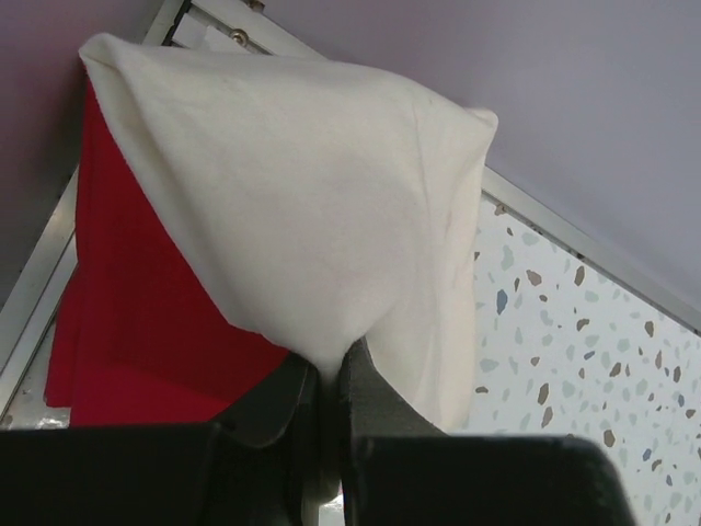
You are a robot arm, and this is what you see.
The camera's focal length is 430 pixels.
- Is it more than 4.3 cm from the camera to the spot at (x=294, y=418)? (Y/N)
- Y.
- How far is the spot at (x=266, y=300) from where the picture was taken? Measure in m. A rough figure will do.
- Approx. 0.12 m.
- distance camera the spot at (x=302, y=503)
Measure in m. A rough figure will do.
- Approx. 0.07 m.
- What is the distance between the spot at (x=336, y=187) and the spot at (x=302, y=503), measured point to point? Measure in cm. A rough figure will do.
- Approx. 10 cm.
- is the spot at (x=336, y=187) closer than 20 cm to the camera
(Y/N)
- Y.
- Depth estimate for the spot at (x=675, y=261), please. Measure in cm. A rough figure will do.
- Approx. 41 cm.
